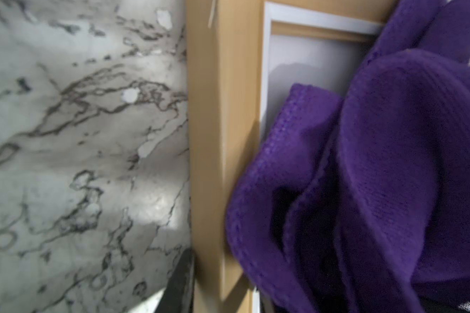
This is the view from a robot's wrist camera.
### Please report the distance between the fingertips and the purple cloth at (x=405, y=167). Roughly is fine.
about 8 cm

